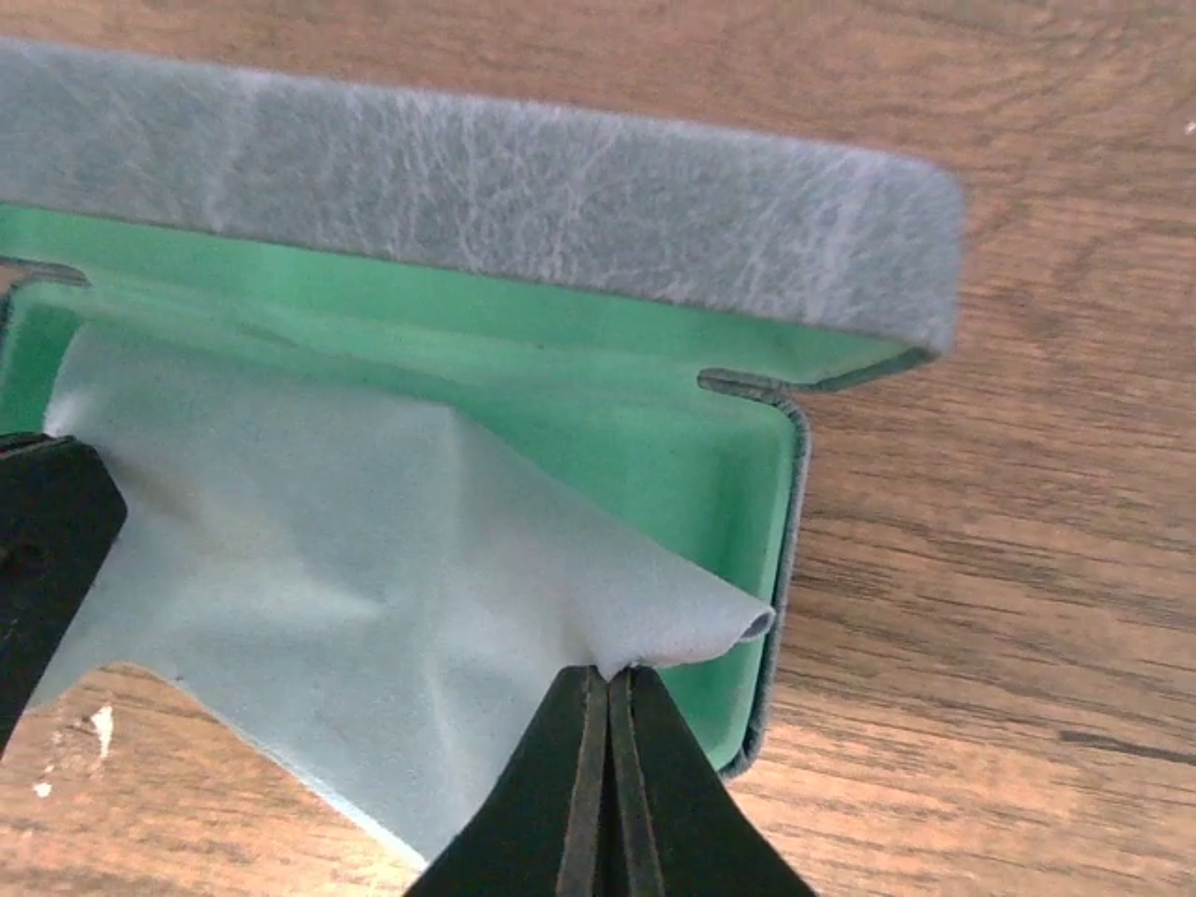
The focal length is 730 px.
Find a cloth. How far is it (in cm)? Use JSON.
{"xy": [342, 565], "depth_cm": 12.8}
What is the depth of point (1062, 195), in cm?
14.0
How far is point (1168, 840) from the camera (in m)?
0.128
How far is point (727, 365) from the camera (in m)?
0.122
